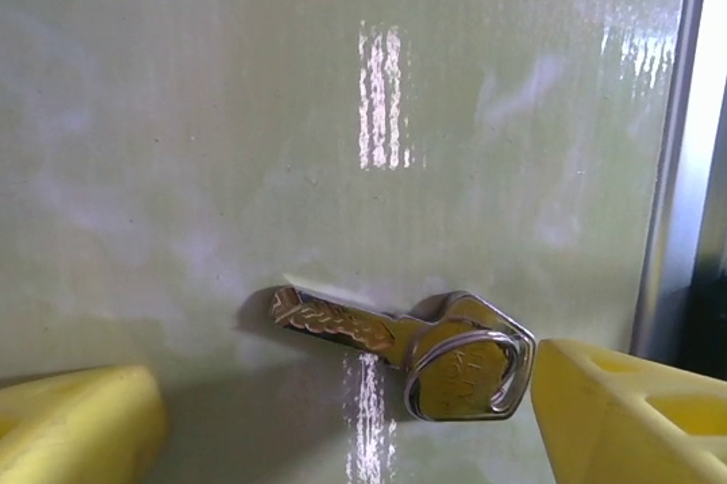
Reading the image from its left edge, does the key at (408, 345) come later than the metal frame rail at (699, 111)? Answer: no
Imagine wiping the image blank with a sideways stroke beginning at the right border. Does the metal frame rail at (699, 111) vanish ahead of the centre point? Answer: yes
